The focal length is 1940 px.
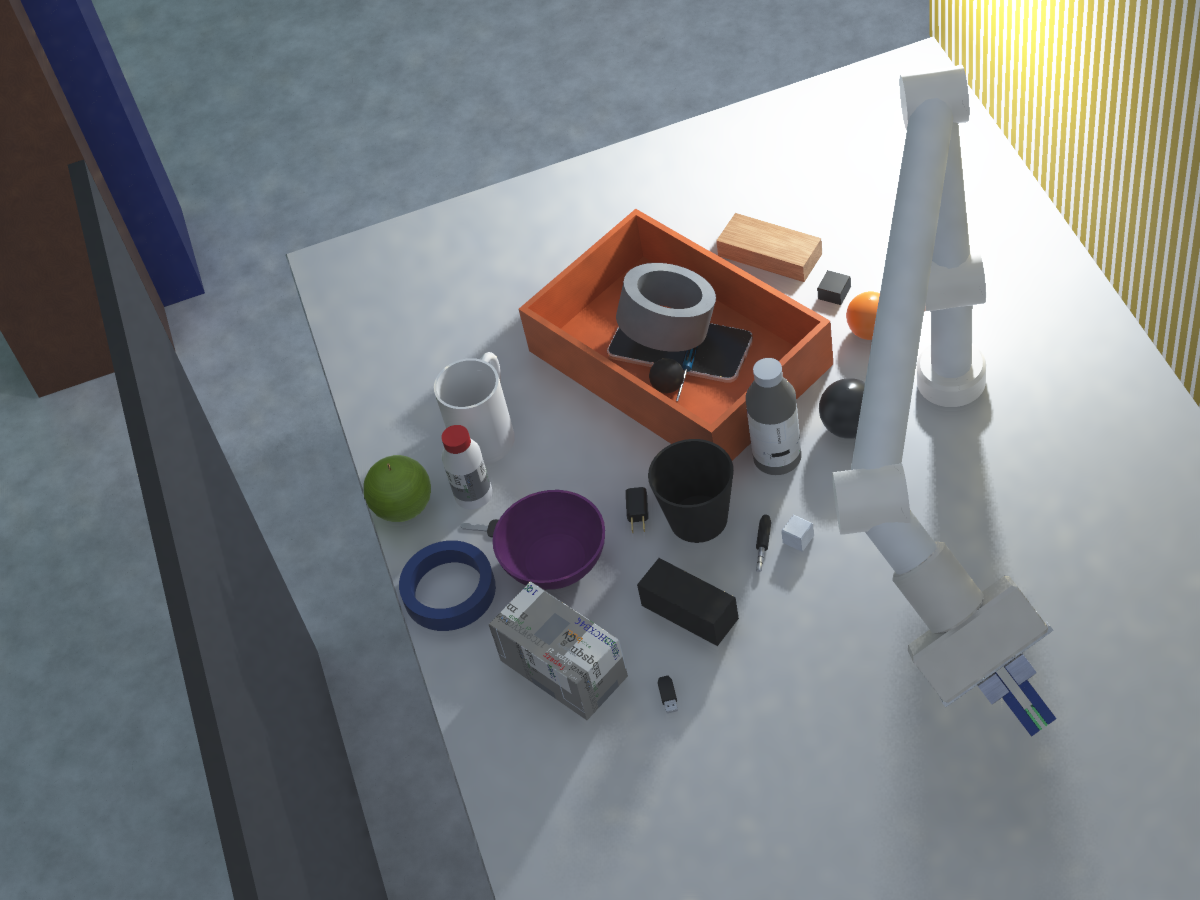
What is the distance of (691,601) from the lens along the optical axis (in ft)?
6.562

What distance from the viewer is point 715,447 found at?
206.9cm

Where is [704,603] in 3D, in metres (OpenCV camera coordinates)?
(0.107, 0.158, 1.996)

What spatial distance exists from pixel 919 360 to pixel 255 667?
825 mm

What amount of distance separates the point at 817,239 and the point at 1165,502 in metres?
0.527

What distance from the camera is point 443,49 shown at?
3993mm

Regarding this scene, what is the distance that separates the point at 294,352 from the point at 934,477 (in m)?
1.703

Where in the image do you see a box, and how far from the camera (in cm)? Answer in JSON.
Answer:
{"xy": [688, 601], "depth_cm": 200.1}

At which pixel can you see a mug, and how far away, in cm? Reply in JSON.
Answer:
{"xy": [476, 404], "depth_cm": 212.6}

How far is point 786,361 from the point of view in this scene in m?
2.137

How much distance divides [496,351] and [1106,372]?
70.3cm

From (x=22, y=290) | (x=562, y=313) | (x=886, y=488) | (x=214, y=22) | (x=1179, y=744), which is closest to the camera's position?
(x=886, y=488)

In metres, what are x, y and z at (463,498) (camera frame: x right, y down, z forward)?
(-0.151, 0.054, 2.153)

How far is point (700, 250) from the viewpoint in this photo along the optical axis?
226.0cm

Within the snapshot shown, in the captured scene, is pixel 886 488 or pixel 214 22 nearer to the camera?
pixel 886 488

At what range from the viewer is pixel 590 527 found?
82.76 inches

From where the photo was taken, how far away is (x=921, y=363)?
7.088ft

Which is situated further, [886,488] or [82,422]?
[82,422]

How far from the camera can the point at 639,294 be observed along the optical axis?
219.3cm
